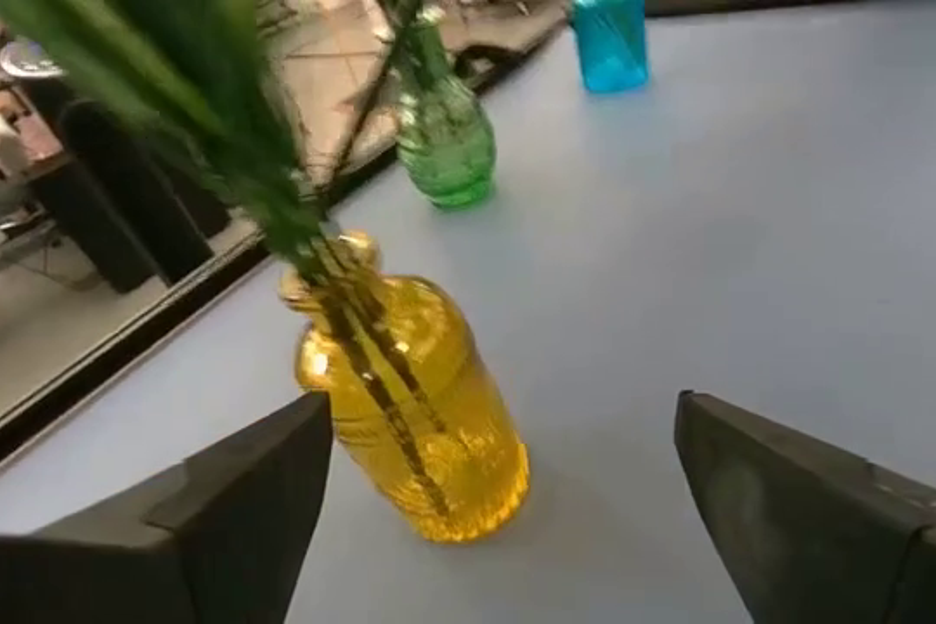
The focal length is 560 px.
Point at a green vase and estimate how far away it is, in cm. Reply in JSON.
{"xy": [444, 129], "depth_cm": 39.7}
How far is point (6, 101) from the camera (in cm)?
224.1
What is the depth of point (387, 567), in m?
0.234
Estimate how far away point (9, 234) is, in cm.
258.5
